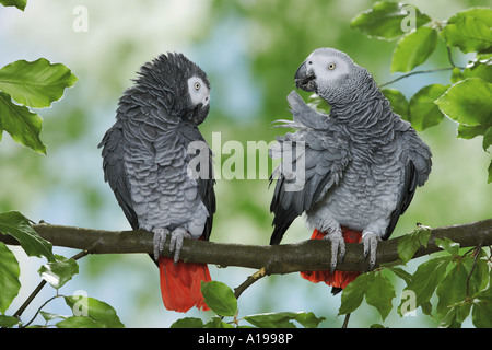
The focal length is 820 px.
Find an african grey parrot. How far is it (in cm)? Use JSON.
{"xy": [164, 167], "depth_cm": 105.0}
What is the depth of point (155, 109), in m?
1.037
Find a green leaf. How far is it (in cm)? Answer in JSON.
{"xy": [283, 319], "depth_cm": 81.4}
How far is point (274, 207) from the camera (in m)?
1.020
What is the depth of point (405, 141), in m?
1.070
